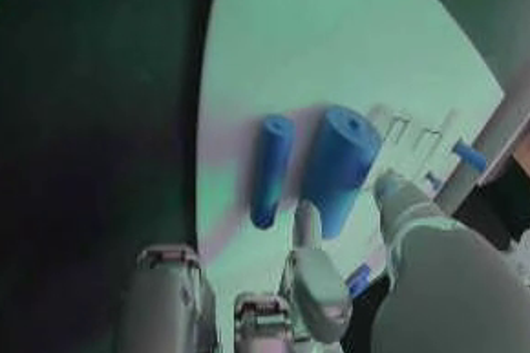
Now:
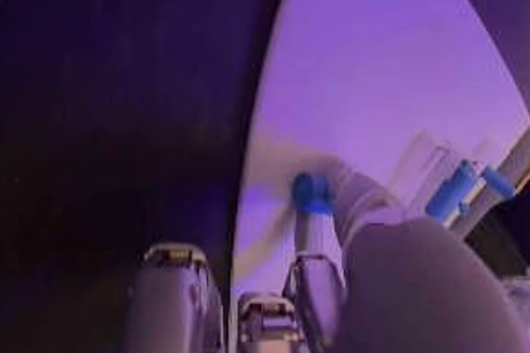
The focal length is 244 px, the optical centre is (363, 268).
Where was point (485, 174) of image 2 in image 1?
[457, 150]
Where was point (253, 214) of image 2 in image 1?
[211, 197]
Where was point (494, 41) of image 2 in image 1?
[448, 9]
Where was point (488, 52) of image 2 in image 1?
[443, 20]
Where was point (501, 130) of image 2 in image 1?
[471, 103]
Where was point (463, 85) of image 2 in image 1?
[418, 55]
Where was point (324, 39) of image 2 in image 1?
[261, 21]
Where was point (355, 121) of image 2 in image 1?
[304, 98]
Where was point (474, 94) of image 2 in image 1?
[433, 64]
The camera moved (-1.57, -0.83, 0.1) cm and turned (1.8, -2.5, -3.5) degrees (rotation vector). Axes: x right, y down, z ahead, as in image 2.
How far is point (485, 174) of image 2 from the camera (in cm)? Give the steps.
Same point in image 1: (457, 150)
Lens distortion: too large to triangulate
Estimated depth ≈ 26.2 cm
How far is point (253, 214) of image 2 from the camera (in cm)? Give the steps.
Same point in image 1: (211, 197)
Lens distortion: too large to triangulate
Estimated depth ≈ 10.3 cm
